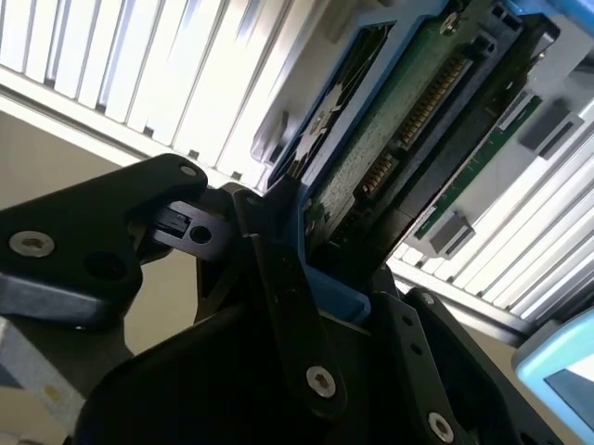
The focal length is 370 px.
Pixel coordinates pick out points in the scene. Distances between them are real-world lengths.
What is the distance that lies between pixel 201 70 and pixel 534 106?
0.244 metres

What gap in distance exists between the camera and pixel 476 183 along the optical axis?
30.8 centimetres

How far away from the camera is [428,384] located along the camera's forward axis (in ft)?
0.258

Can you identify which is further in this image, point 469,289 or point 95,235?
point 469,289

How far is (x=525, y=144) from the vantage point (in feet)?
0.930

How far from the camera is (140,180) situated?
0.320ft

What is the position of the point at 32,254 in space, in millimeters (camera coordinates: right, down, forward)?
(-46, 6, 64)

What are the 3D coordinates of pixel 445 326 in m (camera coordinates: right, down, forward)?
(0.044, 0.031, 0.108)

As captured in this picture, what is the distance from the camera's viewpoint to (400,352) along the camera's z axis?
84 millimetres

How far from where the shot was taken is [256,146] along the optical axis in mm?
309

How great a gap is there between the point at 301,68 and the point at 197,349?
0.813 ft

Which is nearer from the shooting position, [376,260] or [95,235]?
[95,235]

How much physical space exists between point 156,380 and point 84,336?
0.016 m

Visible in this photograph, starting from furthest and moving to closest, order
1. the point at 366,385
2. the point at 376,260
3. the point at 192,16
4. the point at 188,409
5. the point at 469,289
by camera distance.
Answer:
the point at 469,289, the point at 192,16, the point at 376,260, the point at 366,385, the point at 188,409

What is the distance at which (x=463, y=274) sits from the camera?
1.206 feet

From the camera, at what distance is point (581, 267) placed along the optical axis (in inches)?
14.02

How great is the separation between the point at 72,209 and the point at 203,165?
0.822 ft

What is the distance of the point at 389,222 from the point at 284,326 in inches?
2.14

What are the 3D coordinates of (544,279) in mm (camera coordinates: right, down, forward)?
(250, 59, 366)

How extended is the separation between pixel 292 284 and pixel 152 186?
0.045 m

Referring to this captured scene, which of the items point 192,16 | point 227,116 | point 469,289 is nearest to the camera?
point 192,16

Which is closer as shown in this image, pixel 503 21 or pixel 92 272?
pixel 92 272

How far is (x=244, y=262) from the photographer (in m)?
0.094
